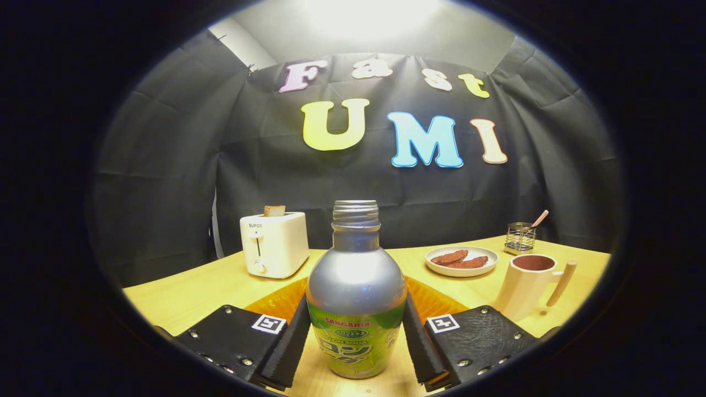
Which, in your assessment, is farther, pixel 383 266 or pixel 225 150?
pixel 225 150

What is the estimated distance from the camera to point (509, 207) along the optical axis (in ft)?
2.175

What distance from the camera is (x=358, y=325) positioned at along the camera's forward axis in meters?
0.080

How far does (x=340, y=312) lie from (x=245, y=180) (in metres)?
0.832

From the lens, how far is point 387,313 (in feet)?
0.277

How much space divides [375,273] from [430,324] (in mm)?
45

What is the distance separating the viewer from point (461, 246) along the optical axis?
0.475 m

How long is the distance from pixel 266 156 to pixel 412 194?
0.655 m

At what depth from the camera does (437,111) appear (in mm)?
687

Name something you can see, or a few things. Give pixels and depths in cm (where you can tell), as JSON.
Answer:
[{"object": "cream cup", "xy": [524, 286]}, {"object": "orange ribbed coaster", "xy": [275, 300], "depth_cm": 9.4}, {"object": "uncapped bottle", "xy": [356, 275], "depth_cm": 9.0}, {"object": "wooden table", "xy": [182, 298]}, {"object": "wire holder", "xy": [520, 238]}, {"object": "plate", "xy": [461, 261], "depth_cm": 40.4}]

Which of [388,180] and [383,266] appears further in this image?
[388,180]

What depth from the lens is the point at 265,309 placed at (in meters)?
0.082

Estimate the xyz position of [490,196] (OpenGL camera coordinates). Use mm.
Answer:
(607, 48, -669)

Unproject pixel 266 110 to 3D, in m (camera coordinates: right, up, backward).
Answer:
(-0.471, 0.562, -0.714)

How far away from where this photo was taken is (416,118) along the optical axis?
0.687 metres

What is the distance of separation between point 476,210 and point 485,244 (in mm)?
200

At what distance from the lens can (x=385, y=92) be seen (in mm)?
699
